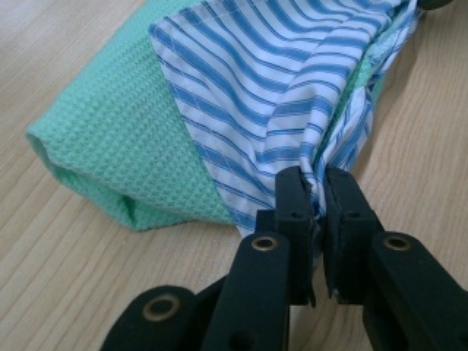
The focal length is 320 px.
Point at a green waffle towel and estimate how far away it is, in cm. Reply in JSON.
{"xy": [106, 138], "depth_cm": 10.9}
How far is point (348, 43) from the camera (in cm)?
12.0
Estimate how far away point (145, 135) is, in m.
0.111
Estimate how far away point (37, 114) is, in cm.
15.9
